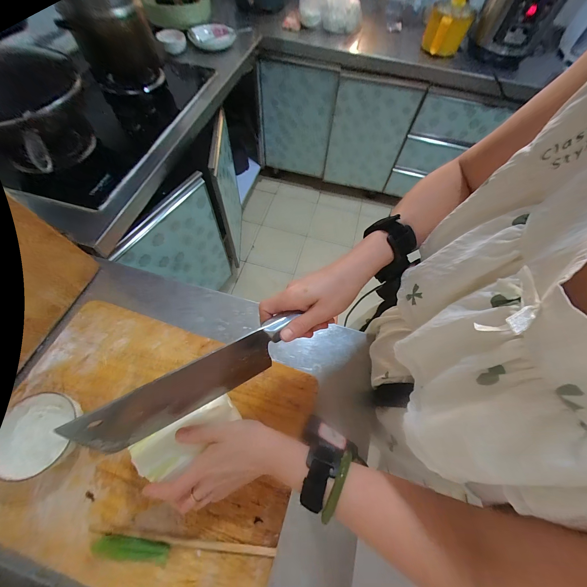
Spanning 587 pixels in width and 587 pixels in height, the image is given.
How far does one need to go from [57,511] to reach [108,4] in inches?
45.10

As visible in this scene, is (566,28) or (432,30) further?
(566,28)

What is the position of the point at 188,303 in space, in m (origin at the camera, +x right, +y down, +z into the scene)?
(-0.208, 0.020, 0.502)

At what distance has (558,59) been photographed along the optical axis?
4.382 ft

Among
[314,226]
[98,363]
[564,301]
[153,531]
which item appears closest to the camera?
[564,301]

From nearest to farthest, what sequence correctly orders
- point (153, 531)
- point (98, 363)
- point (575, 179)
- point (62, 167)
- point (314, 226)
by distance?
point (575, 179), point (153, 531), point (98, 363), point (62, 167), point (314, 226)

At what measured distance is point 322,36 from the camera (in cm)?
120.6

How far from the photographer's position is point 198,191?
0.810m

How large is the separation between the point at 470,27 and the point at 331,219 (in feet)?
3.572

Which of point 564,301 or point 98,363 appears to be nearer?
point 564,301

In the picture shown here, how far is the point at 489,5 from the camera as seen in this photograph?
1.163m

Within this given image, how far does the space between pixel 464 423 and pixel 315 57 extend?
160.6 centimetres

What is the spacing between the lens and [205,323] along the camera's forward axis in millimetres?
485

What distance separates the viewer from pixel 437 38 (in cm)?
115.3

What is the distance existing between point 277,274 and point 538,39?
1.636 meters

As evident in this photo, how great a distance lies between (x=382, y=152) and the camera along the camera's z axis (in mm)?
1502

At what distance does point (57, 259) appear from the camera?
1.515 feet

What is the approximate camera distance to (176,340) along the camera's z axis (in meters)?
0.434

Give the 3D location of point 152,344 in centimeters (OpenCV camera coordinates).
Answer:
(-24.0, 8.7, 43.2)

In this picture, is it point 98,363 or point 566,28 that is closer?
point 98,363

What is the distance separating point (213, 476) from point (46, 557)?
0.251 m

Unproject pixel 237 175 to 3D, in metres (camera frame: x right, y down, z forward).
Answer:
(-0.361, -0.765, 1.646)

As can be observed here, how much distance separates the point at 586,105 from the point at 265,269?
55.84 inches
